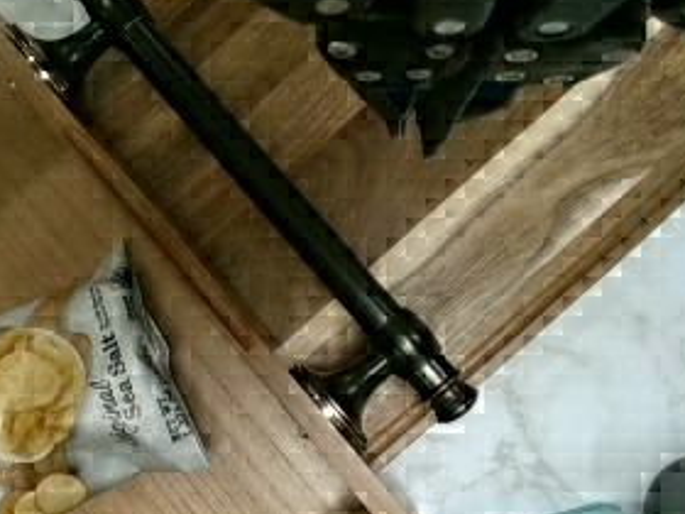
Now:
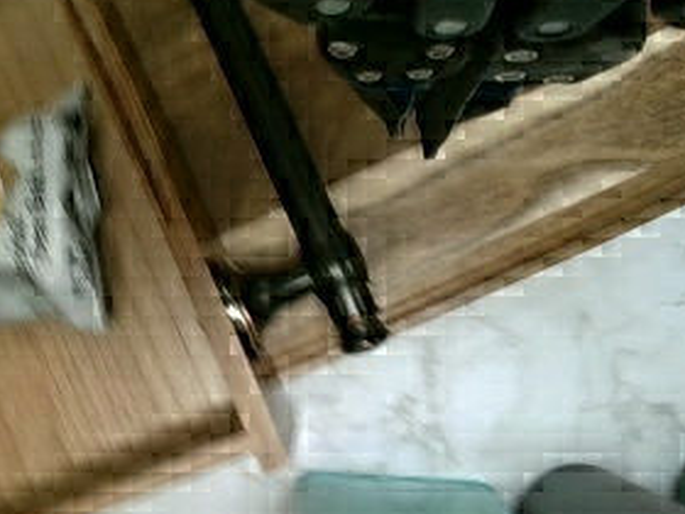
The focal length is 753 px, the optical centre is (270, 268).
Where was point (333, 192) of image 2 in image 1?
[376, 271]
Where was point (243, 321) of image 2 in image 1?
[339, 418]
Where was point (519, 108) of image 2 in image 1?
[519, 145]
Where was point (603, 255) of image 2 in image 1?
[641, 255]
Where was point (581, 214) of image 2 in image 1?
[605, 227]
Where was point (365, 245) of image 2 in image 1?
[422, 313]
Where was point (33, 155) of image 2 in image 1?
[101, 323]
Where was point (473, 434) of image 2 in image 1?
[576, 459]
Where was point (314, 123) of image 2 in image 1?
[337, 217]
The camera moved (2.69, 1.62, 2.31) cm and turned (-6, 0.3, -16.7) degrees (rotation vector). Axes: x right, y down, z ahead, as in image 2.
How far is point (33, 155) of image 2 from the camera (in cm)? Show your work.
Match in image 1: (101, 323)
Lens distortion: small
With the camera's turn undone = (101, 323) rotated by (6, -0.3, 16.7) degrees = (99, 194)
Parallax in x = 99 - 33 = 66 px
Pixels from centre = 99 - 270 = -171 px
Depth = (focal length × move right - pixels from centre × move ahead) / parallax = (753 × 2.69 - (-171) × 2.31) / 66 = (2025.57 - (-395.01)) / 66 = 2420.58 / 66 = 36.7 cm
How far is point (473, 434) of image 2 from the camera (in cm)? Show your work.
Match in image 1: (576, 459)
Lens distortion: small
With the camera's turn undone = (576, 459) rotated by (6, -0.3, 16.7) degrees = (509, 454)
Parallax in x = 509 - 473 = 36 px
Pixels from centre = 509 - 270 = 239 px
Depth = (focal length × move right - pixels from centre × move ahead) / parallax = (753 × 2.69 - 239 × 2.31) / 36 = (2025.57 - 552.09) / 36 = 1473.48 / 36 = 40.9 cm
